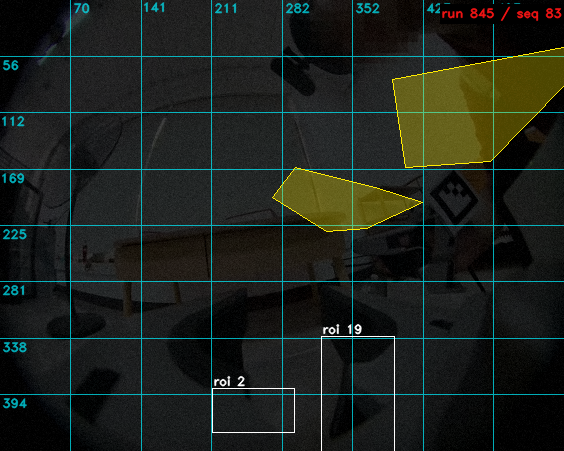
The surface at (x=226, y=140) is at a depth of 1.22 m.
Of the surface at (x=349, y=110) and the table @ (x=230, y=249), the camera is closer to the table @ (x=230, y=249).
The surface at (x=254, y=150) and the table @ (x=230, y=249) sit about 1.26 m from each other.
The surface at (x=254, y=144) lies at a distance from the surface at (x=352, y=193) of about 1.13 m.
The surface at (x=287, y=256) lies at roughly 0.36 m from the camera.
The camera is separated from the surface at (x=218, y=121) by 1.25 m.
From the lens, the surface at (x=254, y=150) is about 1.25 m away.
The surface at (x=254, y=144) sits 1.27 m from the camera.
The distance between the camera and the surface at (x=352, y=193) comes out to 1.12 m.
